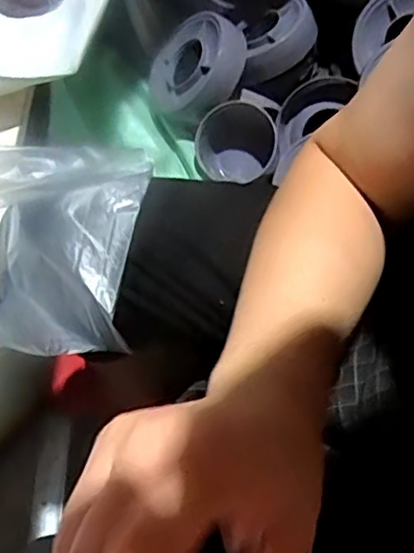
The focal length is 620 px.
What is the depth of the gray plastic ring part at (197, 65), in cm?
86.6
